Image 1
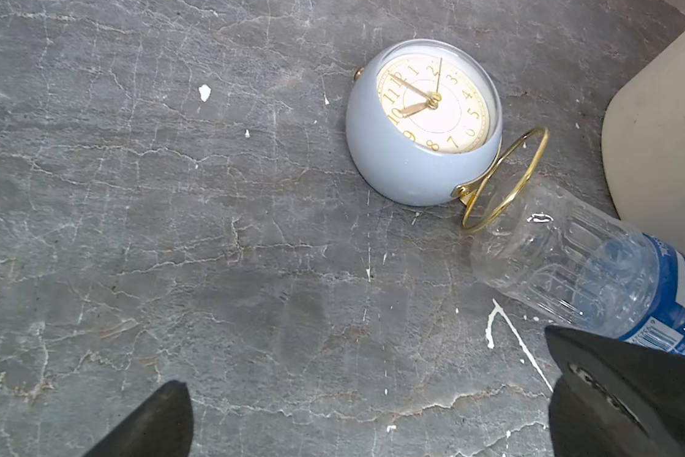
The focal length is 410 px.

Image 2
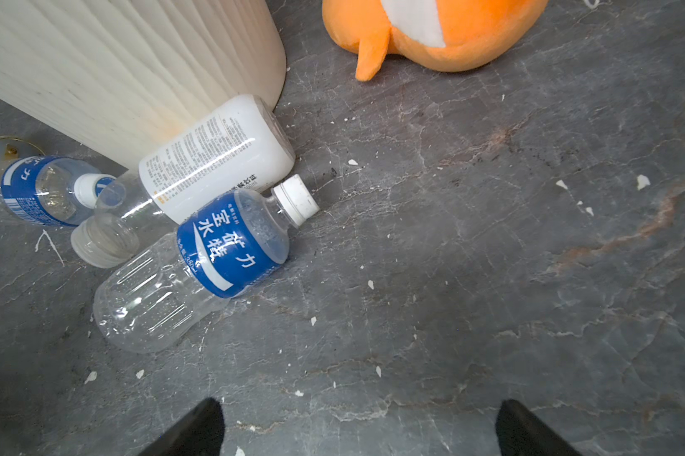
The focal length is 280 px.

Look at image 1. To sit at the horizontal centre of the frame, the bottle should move left.
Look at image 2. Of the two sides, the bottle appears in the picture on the left.
